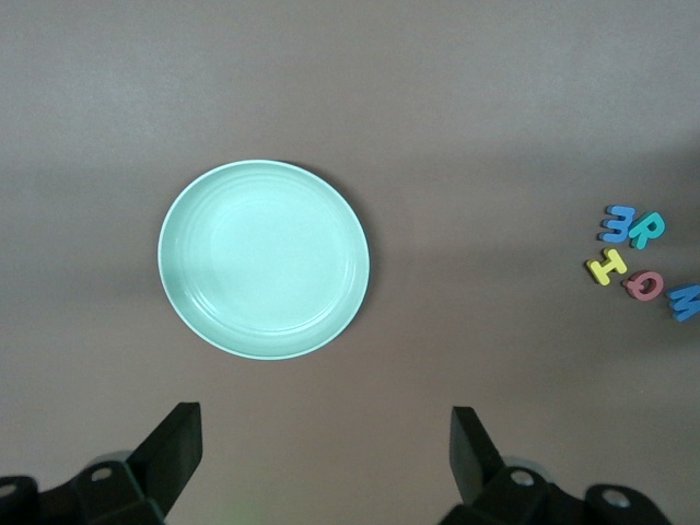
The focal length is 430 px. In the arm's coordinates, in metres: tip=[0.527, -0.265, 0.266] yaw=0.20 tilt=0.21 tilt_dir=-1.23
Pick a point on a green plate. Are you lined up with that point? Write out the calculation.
Green plate: pixel (263, 259)
Spot straight below the gripper: (334, 251)
Error right in the picture: about -0.072 m
Error up in the picture: about -0.006 m
Picture right, in the arm's axes = (cos(yaw), sin(yaw)) = (cos(0.20), sin(0.20)) = (0.980, 0.199)
Picture up, in the arm's axes = (-sin(yaw), cos(yaw)) = (-0.199, 0.980)
Move = error right * picture right + error up * picture up = -0.072 * (0.980, 0.199) + (-0.006) * (-0.199, 0.980) = (-0.069, -0.020) m
Goal = tip + move = (0.527, -0.265) + (-0.069, -0.020) = (0.458, -0.285) m
Length of the move = sqrt((-0.069)^2 + (-0.020)^2) = 0.072 m
Lined up (within 0.02 m)? 0.072 >= 0.02, so no
